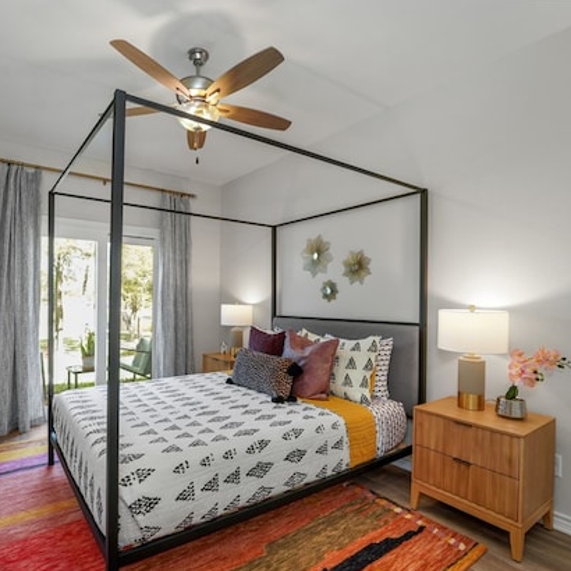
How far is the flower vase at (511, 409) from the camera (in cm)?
218.8
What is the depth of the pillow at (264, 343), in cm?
335.0
